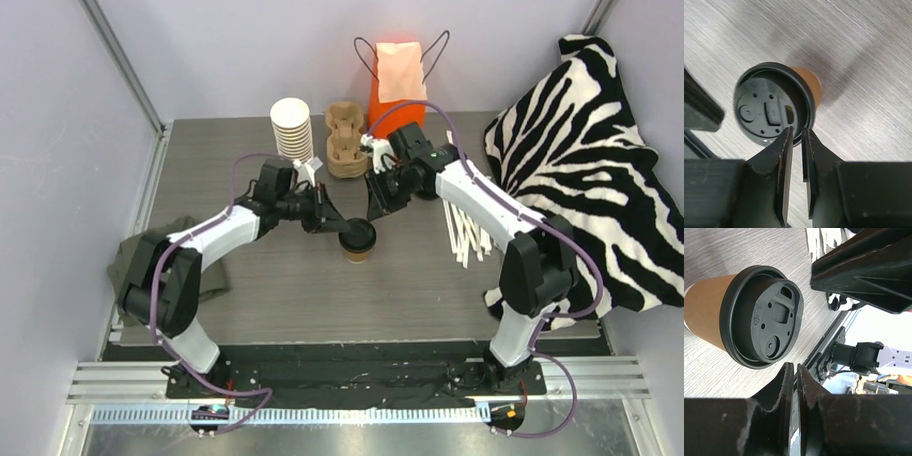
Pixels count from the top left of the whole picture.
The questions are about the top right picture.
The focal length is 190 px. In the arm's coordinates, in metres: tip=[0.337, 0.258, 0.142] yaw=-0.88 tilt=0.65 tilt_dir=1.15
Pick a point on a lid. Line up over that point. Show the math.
Lid: pixel (772, 109)
Where the gripper would land: (809, 118)
Error right in the picture ~ -0.032 m
Error up in the picture ~ 0.010 m
Picture right, in the arm's axes = (cos(yaw), sin(yaw)) = (cos(-0.88), sin(-0.88)) = (0.637, -0.771)
Picture up, in the arm's axes = (-sin(yaw), cos(yaw)) = (0.771, 0.637)
Move = error right * picture right + error up * picture up = -0.032 * (0.637, -0.771) + 0.010 * (0.771, 0.637) = (-0.013, 0.031) m
Target = tip + move = (0.337, 0.258) + (-0.013, 0.031) = (0.324, 0.289) m
Distance to move = sqrt((-0.013)**2 + 0.031**2) = 0.034 m
Lined up already (within 0.02 m)? 0.034 >= 0.02, so no
